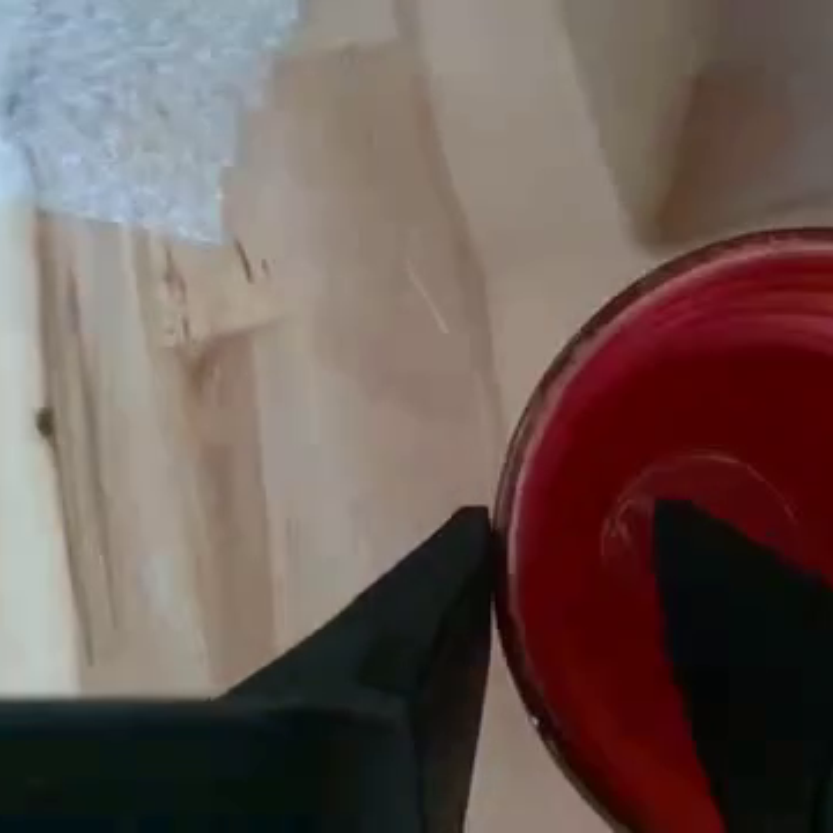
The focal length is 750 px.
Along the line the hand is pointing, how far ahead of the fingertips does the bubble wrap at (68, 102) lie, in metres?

0.154

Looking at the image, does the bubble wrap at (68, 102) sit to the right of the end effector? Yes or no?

no

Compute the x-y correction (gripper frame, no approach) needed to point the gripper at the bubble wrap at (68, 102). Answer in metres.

left 0.146 and up 0.066

